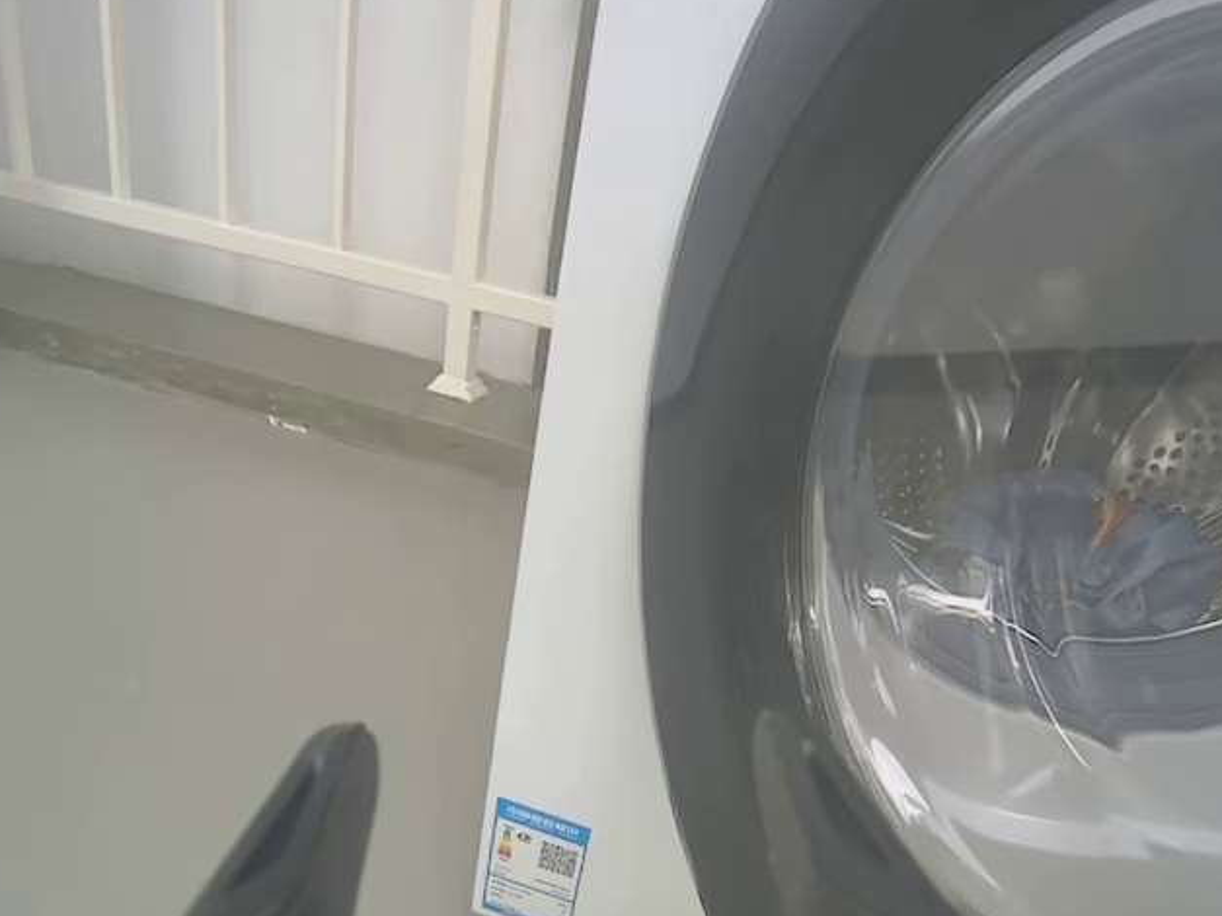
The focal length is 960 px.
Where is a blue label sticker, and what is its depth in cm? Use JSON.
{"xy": [536, 864], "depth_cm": 62.0}
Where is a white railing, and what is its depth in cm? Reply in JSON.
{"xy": [225, 227], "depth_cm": 123.8}
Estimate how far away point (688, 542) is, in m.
0.461
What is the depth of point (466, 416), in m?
1.245
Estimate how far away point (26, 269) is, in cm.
140.1
